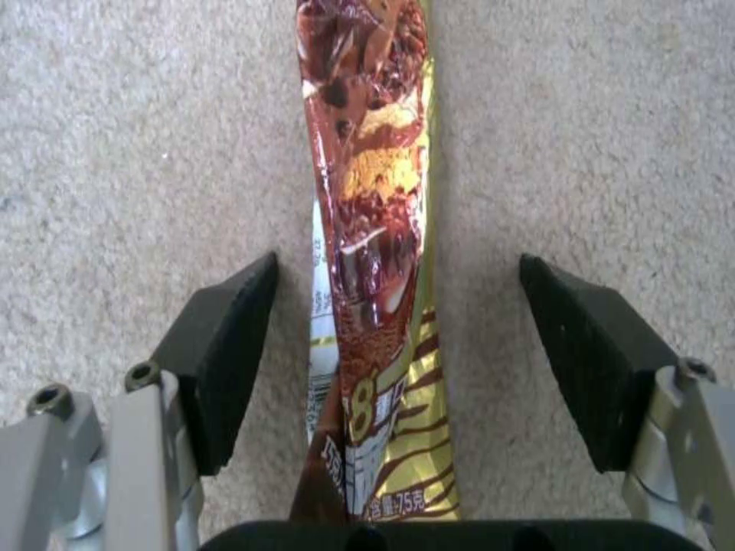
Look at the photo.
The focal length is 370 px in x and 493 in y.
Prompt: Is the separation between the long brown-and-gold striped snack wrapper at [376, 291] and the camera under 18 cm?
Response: yep

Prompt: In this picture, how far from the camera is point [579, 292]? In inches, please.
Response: 4.1 in

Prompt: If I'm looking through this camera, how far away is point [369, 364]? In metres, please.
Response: 0.101 m

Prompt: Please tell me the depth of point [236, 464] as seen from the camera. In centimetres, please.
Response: 12.1 cm

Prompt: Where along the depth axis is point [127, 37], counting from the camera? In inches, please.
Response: 5.3 in

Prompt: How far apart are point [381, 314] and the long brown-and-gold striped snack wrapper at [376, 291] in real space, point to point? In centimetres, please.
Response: 0.5 cm

